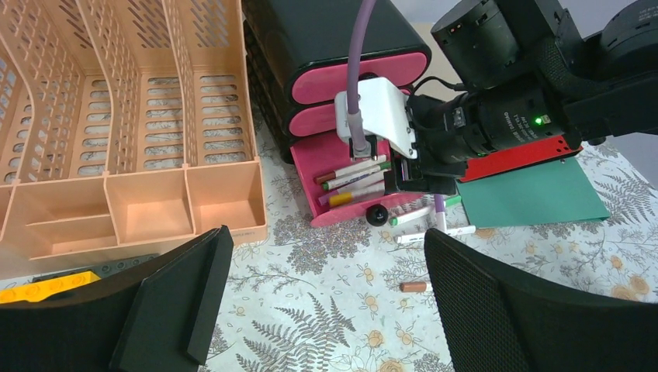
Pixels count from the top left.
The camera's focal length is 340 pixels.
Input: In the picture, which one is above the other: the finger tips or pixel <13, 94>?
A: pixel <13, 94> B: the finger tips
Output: A: pixel <13, 94>
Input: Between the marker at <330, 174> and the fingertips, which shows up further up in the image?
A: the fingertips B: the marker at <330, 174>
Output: B: the marker at <330, 174>
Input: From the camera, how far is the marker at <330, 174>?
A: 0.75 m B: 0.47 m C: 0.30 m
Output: B: 0.47 m
